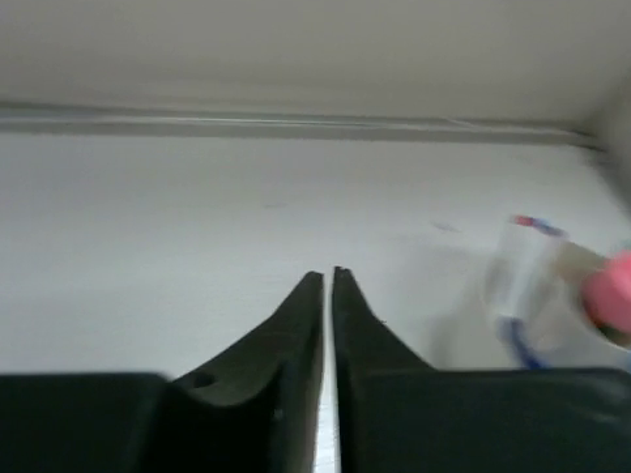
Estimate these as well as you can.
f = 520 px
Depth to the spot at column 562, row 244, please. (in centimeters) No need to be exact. 35 centimeters, roughly.
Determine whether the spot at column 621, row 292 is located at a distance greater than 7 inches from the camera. yes
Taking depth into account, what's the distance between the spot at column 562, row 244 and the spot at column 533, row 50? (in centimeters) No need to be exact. Roughly 30 centimeters in a straight line.
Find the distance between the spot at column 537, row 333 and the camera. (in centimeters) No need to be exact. The camera is 31 centimeters from the spot at column 537, row 333.
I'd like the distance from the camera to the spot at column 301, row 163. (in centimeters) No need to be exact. Its depth is about 48 centimeters.
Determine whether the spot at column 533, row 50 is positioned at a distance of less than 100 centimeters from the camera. yes
